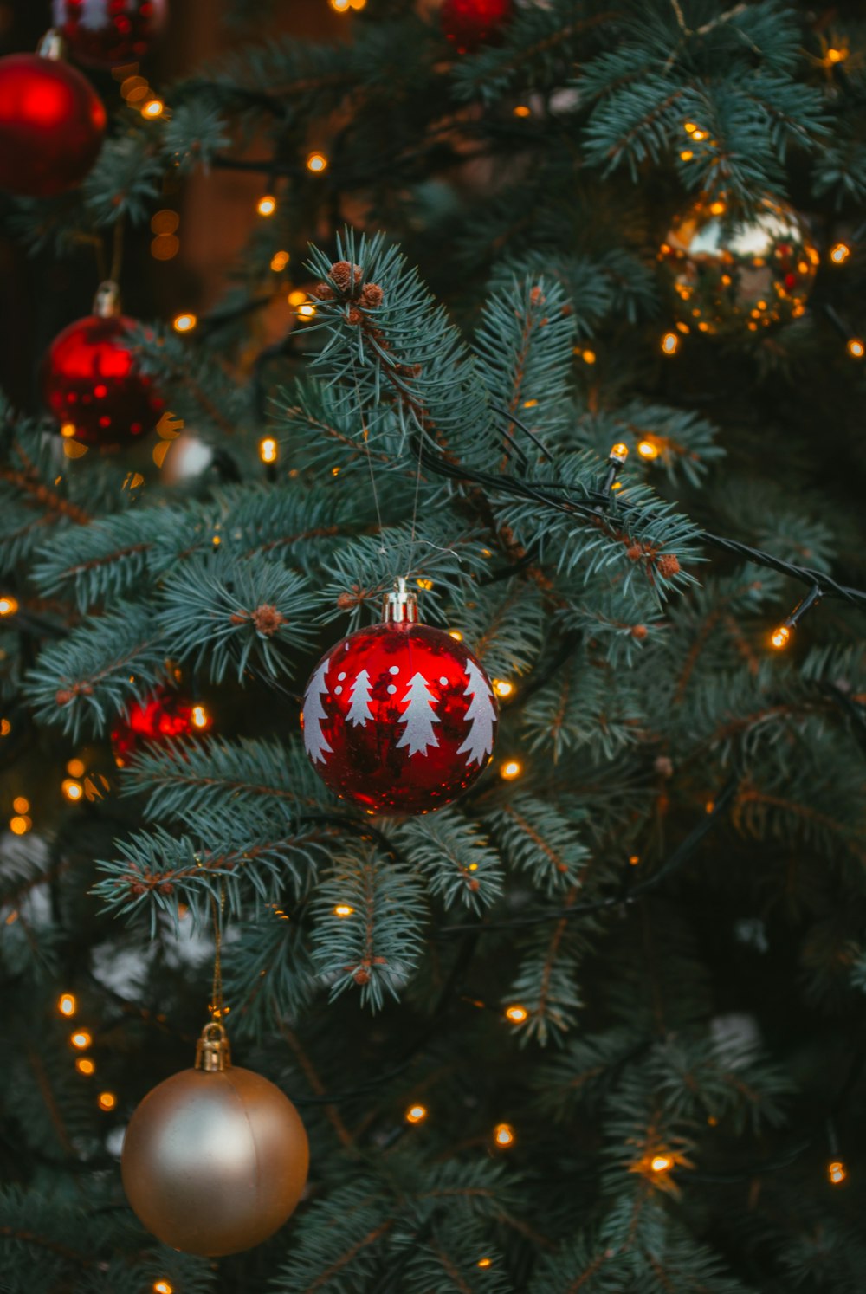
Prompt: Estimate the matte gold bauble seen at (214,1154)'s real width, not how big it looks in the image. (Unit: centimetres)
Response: My estimate is 6.0 cm.

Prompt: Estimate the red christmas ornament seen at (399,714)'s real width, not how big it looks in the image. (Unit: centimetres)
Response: My estimate is 5.9 cm.

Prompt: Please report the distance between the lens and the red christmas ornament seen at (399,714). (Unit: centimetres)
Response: Approximately 51.5 cm.

